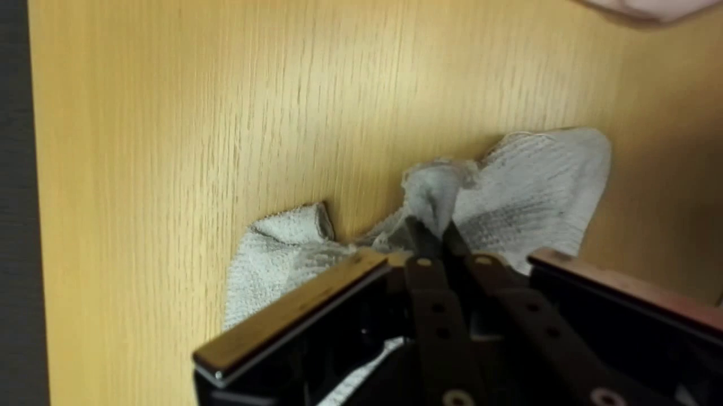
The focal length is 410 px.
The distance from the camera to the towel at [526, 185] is 26cm.
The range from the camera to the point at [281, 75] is 30cm.
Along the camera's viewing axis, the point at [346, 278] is 12cm out.
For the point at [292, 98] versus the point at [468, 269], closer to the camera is the point at [468, 269].
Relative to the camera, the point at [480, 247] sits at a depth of 26cm.
